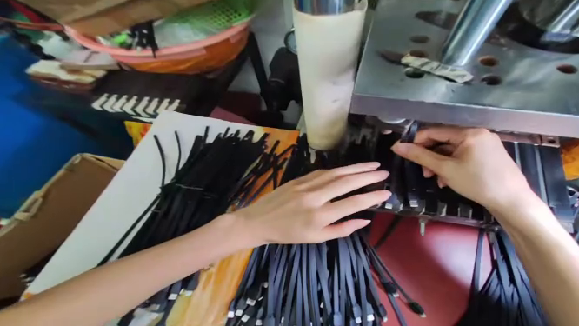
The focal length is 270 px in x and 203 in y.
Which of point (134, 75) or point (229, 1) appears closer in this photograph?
point (229, 1)

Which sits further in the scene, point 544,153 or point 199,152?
point 199,152

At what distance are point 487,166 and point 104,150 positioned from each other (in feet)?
3.400

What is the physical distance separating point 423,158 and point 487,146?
5.3 centimetres

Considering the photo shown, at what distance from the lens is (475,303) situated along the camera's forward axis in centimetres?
27.3

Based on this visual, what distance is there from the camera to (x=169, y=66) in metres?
0.581

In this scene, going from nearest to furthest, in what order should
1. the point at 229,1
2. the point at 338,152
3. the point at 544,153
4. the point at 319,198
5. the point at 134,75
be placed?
the point at 319,198, the point at 544,153, the point at 338,152, the point at 229,1, the point at 134,75

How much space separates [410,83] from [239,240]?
0.231m

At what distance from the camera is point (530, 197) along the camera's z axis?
0.200 metres

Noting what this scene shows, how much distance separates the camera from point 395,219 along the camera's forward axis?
0.345 metres

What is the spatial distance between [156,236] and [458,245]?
38.3cm

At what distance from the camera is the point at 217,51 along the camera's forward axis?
0.591m

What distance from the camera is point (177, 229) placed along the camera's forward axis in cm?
33.9

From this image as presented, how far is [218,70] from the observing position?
635 millimetres

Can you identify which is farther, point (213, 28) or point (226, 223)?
point (213, 28)

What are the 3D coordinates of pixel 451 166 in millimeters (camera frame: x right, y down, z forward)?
(148, 4, 235)

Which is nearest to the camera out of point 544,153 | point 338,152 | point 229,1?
point 544,153

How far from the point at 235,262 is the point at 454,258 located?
280 millimetres

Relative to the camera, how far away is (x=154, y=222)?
0.348m

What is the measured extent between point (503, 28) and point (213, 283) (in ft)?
1.461

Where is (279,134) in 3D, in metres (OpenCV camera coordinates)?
(-0.014, -0.059, 0.447)

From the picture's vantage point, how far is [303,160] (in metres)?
0.418

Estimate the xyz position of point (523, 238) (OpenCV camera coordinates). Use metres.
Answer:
(0.195, 0.082, 0.199)
